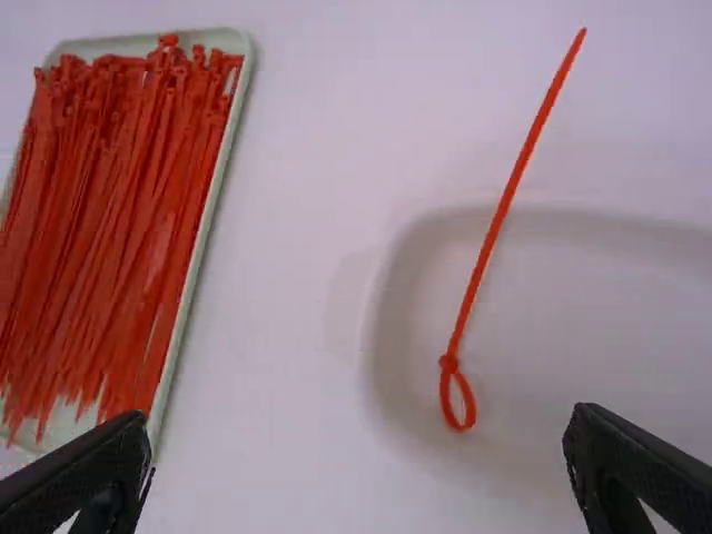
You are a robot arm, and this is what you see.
Prompt: How long is a straight line from the fingertips to the shallow white rounded-rectangle plastic dish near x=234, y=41 in inches?
Response: About 14.3 in

